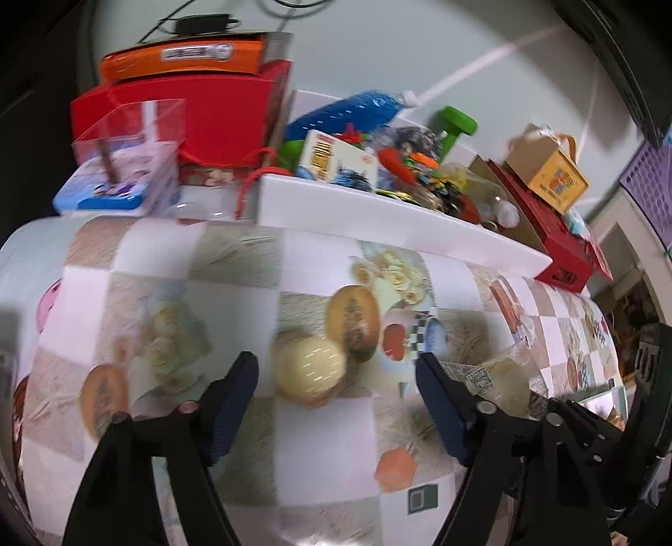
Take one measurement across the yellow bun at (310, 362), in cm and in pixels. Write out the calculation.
Physical size ≈ 3.1 cm
Endpoints: (310, 336), (310, 400)
Size in the image = 400 - 336 = 64 px
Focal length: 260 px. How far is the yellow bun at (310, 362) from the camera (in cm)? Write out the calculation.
Depth = focal length · physical size / size in the image = 260 · 3.1 / 64 = 12.6 cm
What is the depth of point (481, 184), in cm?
36.5
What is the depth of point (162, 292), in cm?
13.7
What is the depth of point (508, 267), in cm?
27.9
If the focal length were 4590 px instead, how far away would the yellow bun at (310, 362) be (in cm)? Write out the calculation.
Depth = focal length · physical size / size in the image = 4590 · 3.1 / 64 = 222.3 cm
